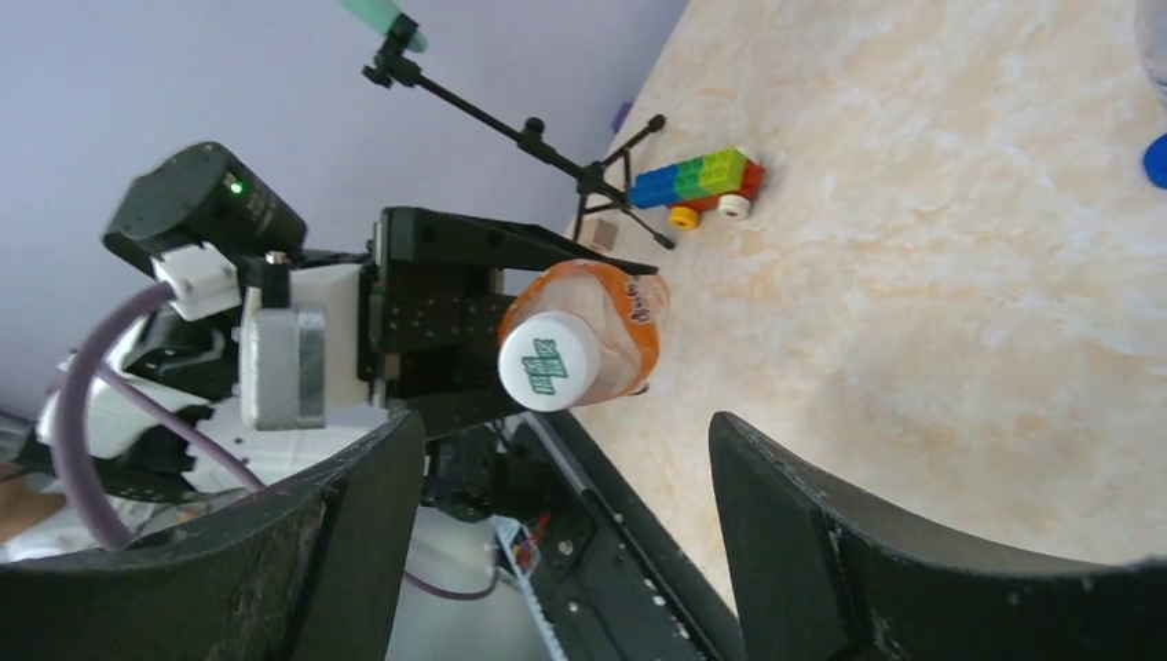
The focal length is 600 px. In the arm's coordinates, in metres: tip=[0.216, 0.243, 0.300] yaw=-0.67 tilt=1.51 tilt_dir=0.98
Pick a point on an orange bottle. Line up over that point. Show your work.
Orange bottle: at (560, 336)
Going straight down, the gripper lands at: (998, 581)
Gap right in the picture ≈ -0.013 m
Gap up in the picture ≈ 0.034 m
Picture right, in the arm's axes = (cos(yaw), sin(yaw)) = (cos(-0.67), sin(-0.67)) = (0.784, -0.621)
Picture up, in the arm's axes = (-sin(yaw), cos(yaw)) = (0.621, 0.784)
Move = gap right · picture right + gap up · picture up = -0.013 · (0.784, -0.621) + 0.034 · (0.621, 0.784) = (0.011, 0.035) m
Goal = tip + move = (0.216, 0.243) + (0.011, 0.035) = (0.227, 0.278) m
Distance to move = √(0.011² + 0.035²) = 0.037 m
Lined up before moving (within 0.02 m)? 0.037 ≥ 0.02, so no
